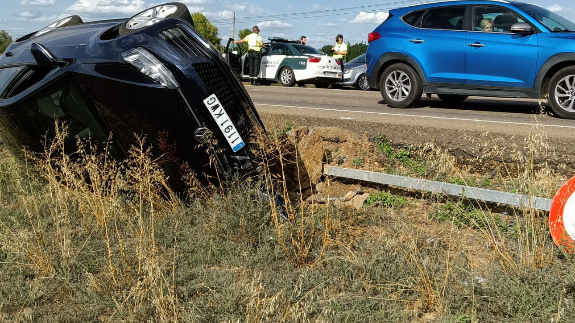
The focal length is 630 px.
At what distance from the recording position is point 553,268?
3.52 m

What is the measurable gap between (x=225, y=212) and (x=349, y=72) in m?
16.7

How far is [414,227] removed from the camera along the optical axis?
4486 millimetres

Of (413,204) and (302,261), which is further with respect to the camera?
(413,204)

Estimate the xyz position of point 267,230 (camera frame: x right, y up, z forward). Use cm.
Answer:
(-13, -47, 430)

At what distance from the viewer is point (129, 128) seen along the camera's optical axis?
426 centimetres

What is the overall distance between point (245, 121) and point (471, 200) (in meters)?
1.85

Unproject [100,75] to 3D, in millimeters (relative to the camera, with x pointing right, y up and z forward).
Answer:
(-1173, 548, 4124)

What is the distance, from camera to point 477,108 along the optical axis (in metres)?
10.9

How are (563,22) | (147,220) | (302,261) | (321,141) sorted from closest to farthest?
(302,261) → (147,220) → (321,141) → (563,22)

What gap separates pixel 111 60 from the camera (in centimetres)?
411

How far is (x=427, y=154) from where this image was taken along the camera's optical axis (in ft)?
20.6

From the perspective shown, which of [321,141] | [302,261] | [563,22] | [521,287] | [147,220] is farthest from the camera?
[563,22]

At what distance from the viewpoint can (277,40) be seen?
71.5ft

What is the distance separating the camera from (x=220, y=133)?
438cm

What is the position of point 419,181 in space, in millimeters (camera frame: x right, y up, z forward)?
(1045, -161, 4914)

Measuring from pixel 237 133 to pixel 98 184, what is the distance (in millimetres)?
985

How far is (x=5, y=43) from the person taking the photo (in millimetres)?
79795

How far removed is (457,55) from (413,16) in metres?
1.21

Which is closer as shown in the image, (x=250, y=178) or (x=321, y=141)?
(x=250, y=178)

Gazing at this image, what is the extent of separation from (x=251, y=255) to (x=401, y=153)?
287 centimetres

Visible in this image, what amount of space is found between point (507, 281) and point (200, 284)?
168 cm
